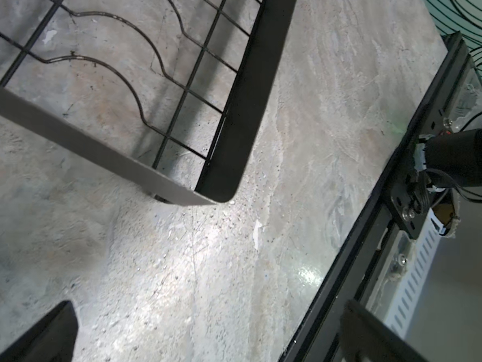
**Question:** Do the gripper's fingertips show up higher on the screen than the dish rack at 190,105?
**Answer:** no

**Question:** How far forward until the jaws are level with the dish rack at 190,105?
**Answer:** 142 millimetres

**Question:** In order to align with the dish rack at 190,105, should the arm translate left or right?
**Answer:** left

